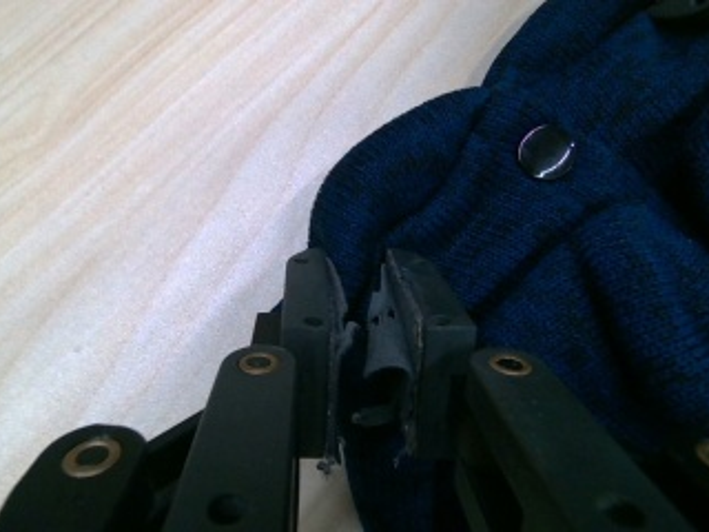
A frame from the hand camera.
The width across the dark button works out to 1.0 centimeters.
